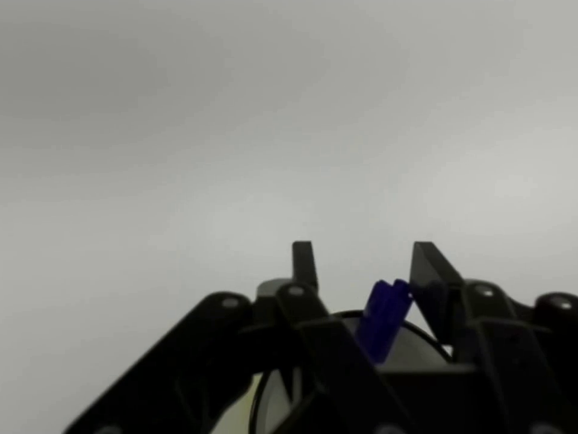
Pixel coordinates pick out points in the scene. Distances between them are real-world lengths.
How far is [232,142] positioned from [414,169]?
12.9 cm

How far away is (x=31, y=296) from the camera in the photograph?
0.243m

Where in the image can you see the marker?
(383, 319)

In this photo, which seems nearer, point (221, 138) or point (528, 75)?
point (221, 138)

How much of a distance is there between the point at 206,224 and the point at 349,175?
10.2 centimetres

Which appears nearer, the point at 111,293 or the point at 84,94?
the point at 111,293

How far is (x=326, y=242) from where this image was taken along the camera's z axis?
28.4 cm

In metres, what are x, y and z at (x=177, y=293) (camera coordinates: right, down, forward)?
(-0.065, 0.045, 0.257)

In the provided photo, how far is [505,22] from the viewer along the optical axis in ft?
1.218

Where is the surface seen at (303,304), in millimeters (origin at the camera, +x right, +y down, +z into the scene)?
(4, 24, 120)

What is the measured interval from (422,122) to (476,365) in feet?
0.838

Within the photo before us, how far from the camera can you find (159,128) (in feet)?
0.943

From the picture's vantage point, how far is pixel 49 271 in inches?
9.78

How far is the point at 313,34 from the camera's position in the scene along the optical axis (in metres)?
0.333

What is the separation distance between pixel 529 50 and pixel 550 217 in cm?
14.5

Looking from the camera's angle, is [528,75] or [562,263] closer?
[562,263]

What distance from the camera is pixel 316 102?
315 millimetres

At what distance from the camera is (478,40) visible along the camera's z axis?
36.0 cm
